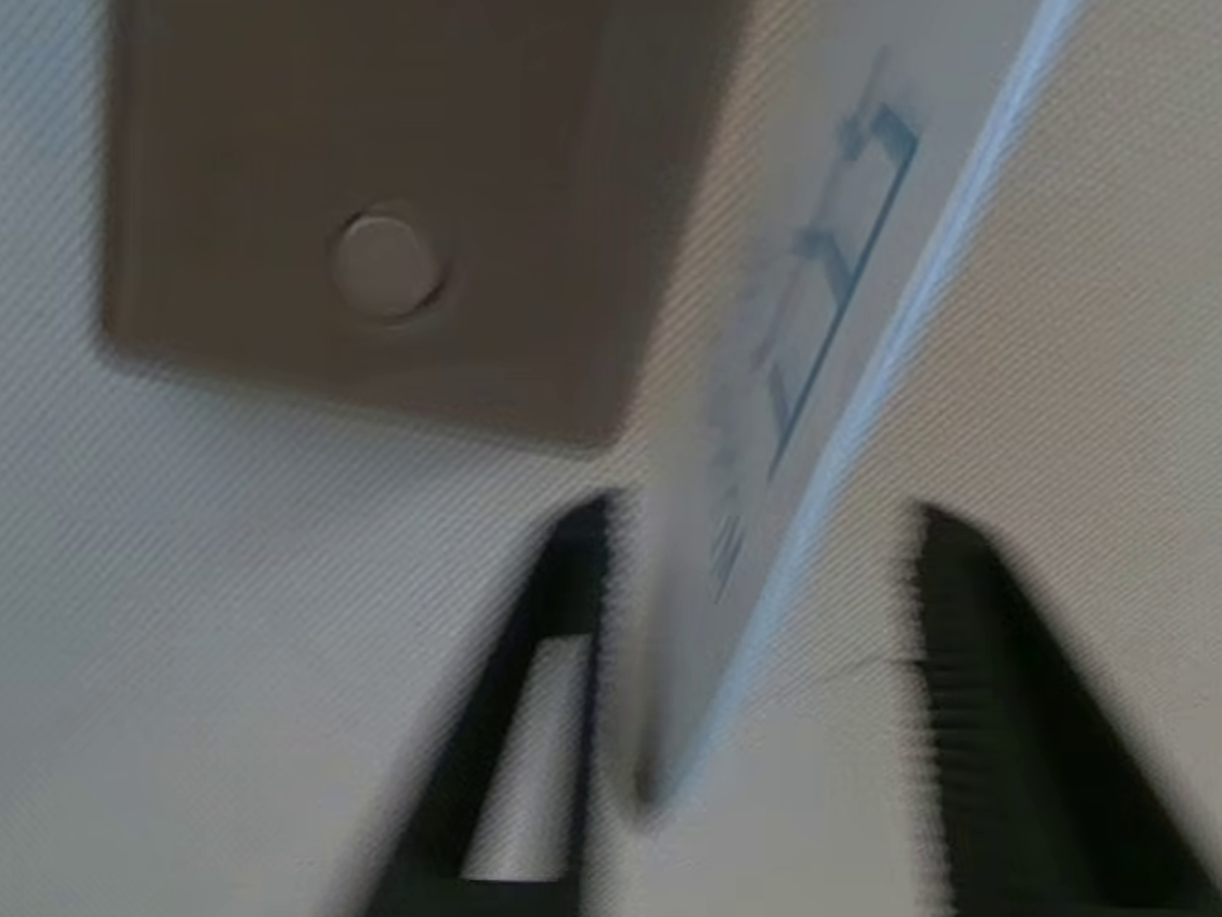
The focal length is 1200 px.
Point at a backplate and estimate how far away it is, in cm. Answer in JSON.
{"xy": [389, 183], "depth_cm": 16.0}
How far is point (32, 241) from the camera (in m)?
0.17
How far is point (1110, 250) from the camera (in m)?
0.17
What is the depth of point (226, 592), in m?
0.20
